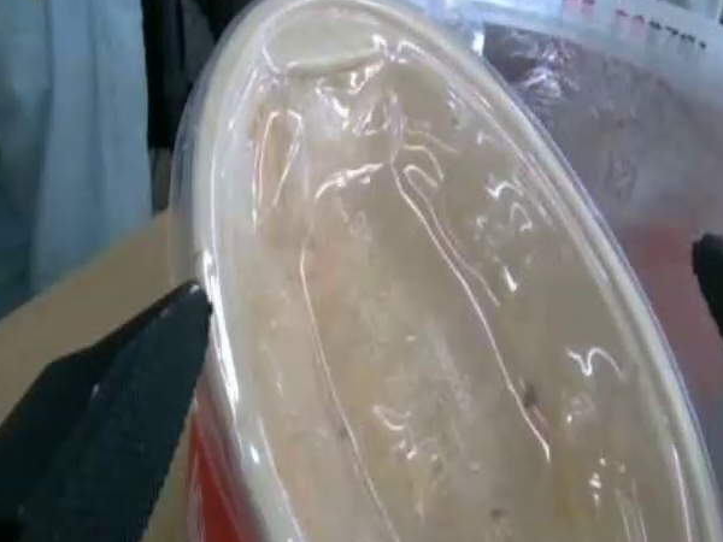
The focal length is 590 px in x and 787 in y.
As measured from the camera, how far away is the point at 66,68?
777 millimetres

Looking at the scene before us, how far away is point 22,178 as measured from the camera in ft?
2.797

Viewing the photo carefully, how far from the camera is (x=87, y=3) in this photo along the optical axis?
78.3 centimetres

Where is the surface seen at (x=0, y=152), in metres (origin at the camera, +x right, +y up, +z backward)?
(-0.500, 0.125, -0.835)

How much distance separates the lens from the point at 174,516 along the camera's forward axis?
42.6cm

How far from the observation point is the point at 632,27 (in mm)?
334

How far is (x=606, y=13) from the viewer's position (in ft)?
1.123

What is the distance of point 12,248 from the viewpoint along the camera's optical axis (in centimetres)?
103.1

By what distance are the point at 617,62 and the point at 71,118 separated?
28.38 inches

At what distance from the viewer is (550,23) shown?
352 millimetres

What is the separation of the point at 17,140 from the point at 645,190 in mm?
796

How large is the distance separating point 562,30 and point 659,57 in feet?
0.191

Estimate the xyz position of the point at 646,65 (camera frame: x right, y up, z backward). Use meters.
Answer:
(0.169, 0.091, -0.331)

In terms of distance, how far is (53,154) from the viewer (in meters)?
0.820

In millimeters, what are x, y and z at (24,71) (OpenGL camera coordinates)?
(-426, 191, -755)
